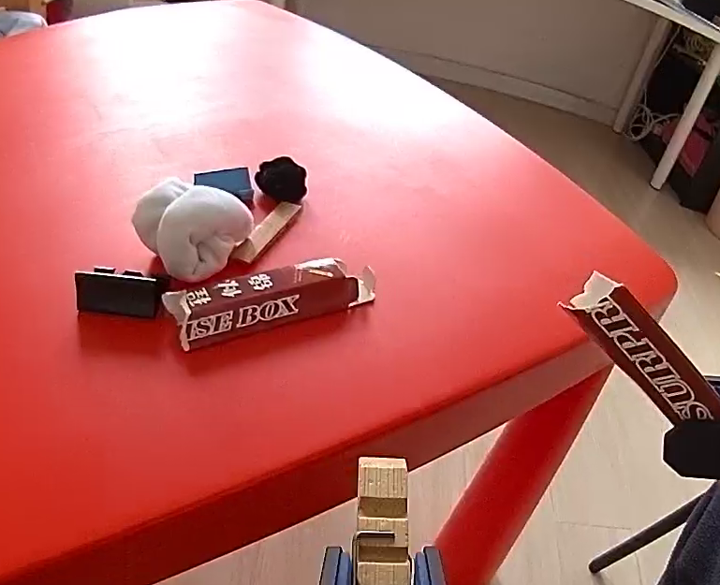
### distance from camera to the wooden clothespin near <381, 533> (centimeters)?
Around 11.7cm.

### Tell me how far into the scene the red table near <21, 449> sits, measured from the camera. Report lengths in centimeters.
Maybe 18.3cm.

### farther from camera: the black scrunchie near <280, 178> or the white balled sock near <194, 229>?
That would be the black scrunchie.

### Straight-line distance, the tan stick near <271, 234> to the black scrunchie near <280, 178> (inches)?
The distance is about 1.7in.

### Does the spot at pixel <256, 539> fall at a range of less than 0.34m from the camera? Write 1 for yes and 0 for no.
1

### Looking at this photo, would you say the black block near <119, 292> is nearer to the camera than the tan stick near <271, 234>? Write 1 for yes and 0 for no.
1

